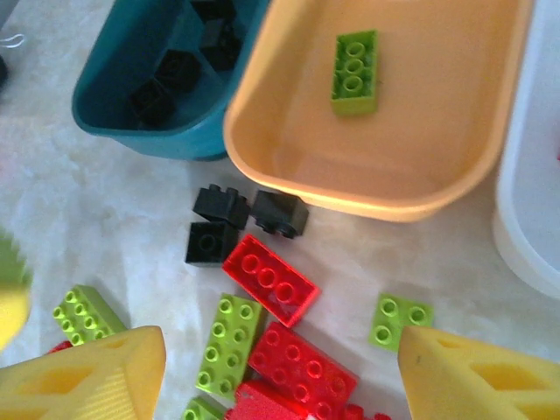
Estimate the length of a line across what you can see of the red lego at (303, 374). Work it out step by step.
Real span ≈ 6.3 cm
Opposite edges: (258, 342), (344, 403)
Span in pixels = √((344 - 258)² + (403 - 342)²) = 105 px
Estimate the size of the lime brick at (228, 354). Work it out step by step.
Real span ≈ 6.3 cm
Opposite edges: (216, 395), (245, 300)
Span in pixels = √((245 - 216)² + (395 - 300)²) = 99 px
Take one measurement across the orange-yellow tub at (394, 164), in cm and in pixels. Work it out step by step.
Real span ≈ 16.4 cm
Opposite edges: (227, 110), (509, 110)
Span in pixels = 509 - 227 = 282 px
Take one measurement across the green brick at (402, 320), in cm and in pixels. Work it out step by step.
Real span ≈ 3.0 cm
Opposite edges: (394, 351), (408, 300)
Span in pixels = √((408 - 394)² + (351 - 300)²) = 53 px
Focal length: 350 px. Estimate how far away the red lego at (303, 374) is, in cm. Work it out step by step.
Distance = focal length × real span / span in pixels = 350 × 6.3 / 105 = 21.0 cm
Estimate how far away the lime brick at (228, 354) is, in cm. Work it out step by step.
Distance = focal length × real span / span in pixels = 350 × 6.3 / 99 = 22.3 cm
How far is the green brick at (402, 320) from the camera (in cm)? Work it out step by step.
Distance = focal length × real span / span in pixels = 350 × 3.0 / 53 = 19.8 cm
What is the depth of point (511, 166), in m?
0.165
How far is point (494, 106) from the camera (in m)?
0.184
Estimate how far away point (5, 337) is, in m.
0.141
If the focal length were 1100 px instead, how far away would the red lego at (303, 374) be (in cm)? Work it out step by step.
Distance = focal length × real span / span in pixels = 1100 × 6.3 / 105 = 66.0 cm
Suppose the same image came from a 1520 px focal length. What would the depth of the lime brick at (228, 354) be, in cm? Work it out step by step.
Distance = focal length × real span / span in pixels = 1520 × 6.3 / 99 = 96.7 cm
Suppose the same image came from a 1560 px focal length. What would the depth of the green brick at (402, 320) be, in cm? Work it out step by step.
Distance = focal length × real span / span in pixels = 1560 × 3.0 / 53 = 88.3 cm
